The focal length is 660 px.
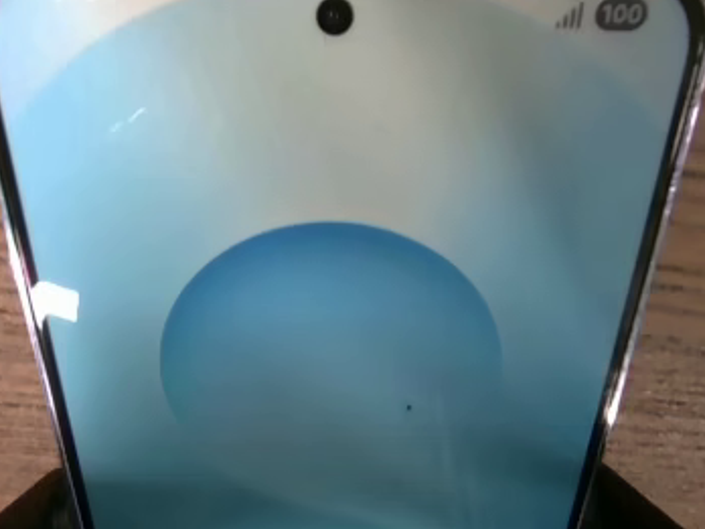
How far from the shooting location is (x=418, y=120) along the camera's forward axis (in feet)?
0.222

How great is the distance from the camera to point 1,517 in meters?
0.073

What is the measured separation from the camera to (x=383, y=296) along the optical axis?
0.251 ft

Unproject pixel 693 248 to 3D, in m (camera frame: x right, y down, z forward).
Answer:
(0.044, -0.002, 0.086)

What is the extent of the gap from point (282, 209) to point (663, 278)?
2.02 inches

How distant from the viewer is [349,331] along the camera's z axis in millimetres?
78

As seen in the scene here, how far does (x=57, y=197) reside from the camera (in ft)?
0.230

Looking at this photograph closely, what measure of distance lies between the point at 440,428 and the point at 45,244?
5.3cm

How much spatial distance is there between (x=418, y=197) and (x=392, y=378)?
0.076ft

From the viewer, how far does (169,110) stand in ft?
0.218

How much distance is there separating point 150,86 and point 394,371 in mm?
43

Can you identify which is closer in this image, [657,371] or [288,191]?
[288,191]

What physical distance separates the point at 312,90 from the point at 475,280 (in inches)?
1.11

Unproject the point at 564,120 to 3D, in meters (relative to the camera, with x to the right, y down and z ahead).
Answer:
(0.022, -0.015, 0.069)

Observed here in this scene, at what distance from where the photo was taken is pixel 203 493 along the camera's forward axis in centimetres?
8.8

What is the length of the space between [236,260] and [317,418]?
0.078 feet

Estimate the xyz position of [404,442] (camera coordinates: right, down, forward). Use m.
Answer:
(0.007, 0.023, 0.085)

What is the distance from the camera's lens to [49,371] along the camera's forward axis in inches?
3.16

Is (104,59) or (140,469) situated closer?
(104,59)

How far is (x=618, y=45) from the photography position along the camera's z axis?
0.217ft
